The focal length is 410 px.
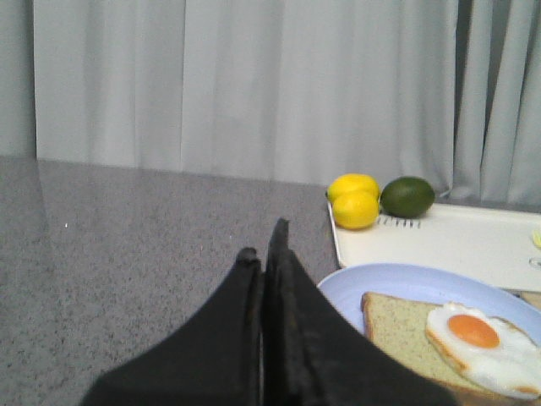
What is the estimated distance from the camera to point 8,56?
2.521 feet

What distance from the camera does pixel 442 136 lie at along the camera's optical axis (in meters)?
0.760

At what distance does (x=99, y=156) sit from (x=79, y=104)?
10.5 cm

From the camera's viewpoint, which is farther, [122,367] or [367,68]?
[367,68]

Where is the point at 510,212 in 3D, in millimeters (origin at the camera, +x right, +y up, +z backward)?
(398, -47, -694)

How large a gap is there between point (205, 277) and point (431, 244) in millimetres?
319

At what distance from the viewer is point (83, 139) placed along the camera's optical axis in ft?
2.681

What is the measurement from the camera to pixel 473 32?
70.2 centimetres

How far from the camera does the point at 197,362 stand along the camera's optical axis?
63 mm

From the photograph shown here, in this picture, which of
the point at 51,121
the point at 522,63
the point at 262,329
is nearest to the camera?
the point at 262,329

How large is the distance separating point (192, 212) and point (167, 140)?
0.229 metres

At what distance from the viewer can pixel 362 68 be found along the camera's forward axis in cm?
74.0

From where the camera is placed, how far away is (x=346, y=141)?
2.579 ft

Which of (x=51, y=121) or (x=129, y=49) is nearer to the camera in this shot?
(x=129, y=49)

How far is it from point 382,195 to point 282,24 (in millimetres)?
342

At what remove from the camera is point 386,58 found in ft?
2.402

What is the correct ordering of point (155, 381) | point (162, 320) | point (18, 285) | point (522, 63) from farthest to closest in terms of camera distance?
point (522, 63) > point (18, 285) > point (162, 320) > point (155, 381)

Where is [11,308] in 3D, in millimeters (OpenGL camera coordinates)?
(-239, -114, -384)

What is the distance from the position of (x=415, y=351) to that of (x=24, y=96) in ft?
2.631

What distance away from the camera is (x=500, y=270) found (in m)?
0.521

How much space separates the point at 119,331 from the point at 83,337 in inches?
1.14

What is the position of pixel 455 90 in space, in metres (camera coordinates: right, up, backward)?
(0.326, 0.165, -0.740)

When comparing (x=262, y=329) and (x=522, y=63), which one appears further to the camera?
(x=522, y=63)
